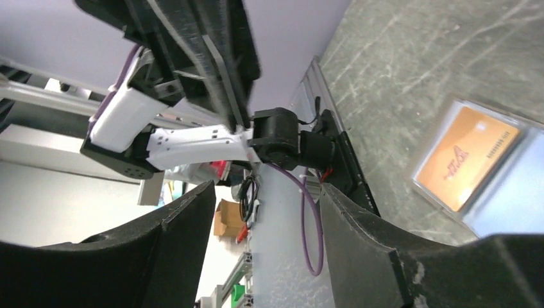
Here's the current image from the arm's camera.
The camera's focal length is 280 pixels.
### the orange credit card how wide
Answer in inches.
approximately 2.0 inches

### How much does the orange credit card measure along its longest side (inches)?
approximately 3.3 inches

